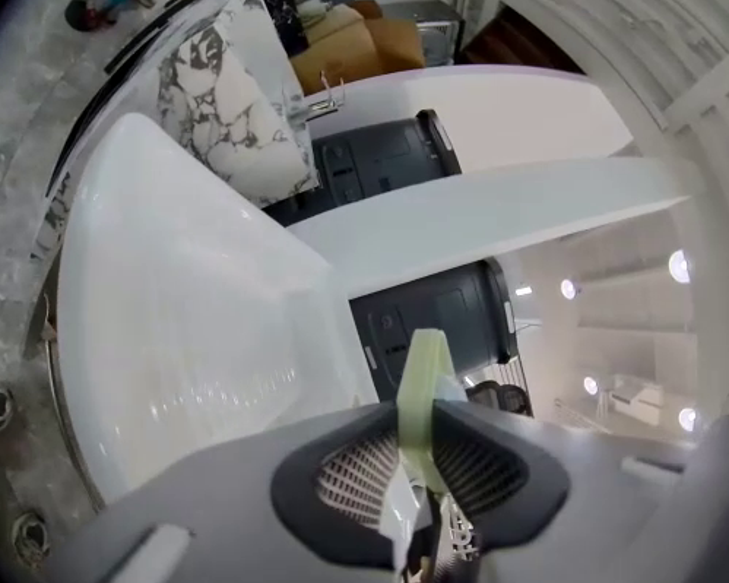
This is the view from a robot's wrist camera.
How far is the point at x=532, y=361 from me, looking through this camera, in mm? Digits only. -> 4451
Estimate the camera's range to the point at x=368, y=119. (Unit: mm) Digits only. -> 949
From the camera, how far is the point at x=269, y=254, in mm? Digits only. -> 294
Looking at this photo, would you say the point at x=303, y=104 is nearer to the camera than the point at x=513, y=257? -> Yep.
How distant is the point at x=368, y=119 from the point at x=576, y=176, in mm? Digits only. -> 948
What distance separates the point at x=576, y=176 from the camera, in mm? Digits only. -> 440
